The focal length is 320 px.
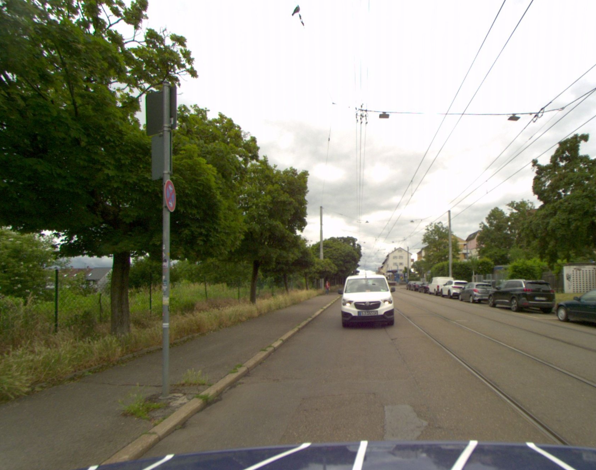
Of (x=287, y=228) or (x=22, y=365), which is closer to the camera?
(x=22, y=365)

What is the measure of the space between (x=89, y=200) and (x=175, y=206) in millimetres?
1574

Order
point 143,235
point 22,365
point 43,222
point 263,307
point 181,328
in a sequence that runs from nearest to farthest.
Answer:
point 22,365 < point 43,222 < point 143,235 < point 181,328 < point 263,307

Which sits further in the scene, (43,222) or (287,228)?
(287,228)

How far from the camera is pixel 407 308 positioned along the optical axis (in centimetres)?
1982

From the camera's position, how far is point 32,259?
1725cm

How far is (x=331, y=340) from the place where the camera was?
8965mm

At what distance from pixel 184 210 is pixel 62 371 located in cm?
307

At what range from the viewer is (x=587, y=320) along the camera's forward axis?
29.3ft

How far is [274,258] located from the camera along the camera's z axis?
13.2 meters

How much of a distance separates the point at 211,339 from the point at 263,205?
5.06 metres

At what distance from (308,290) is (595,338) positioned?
2351 centimetres

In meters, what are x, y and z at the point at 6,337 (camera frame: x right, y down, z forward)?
(-4.70, 1.77, 6.31)

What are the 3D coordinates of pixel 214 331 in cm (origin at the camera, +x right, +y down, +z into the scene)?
(-238, 293, 1009)

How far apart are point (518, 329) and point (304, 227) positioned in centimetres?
971

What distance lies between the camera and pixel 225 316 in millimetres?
11284

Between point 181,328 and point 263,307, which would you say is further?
point 263,307

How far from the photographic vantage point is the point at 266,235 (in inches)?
596

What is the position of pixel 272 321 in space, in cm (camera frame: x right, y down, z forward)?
(-92, 349, 1315)

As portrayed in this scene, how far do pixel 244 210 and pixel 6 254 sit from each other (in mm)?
10771

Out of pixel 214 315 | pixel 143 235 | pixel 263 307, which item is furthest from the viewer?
pixel 263 307

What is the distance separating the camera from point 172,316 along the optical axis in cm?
1004

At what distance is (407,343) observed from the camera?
333 inches
